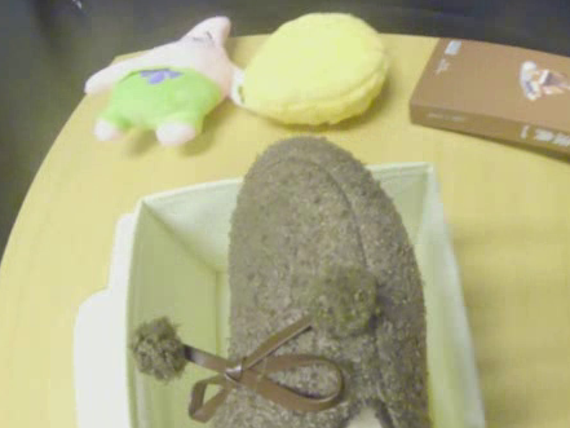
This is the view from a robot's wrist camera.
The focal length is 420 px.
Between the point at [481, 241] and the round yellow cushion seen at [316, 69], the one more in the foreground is the point at [481, 241].
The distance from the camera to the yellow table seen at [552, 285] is 35.1 centimetres.
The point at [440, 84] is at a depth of 46.3 centimetres.
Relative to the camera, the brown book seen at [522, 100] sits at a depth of 41.7 centimetres.
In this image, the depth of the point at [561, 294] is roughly 34.4 centimetres.
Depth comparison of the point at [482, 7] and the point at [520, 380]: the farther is the point at [482, 7].
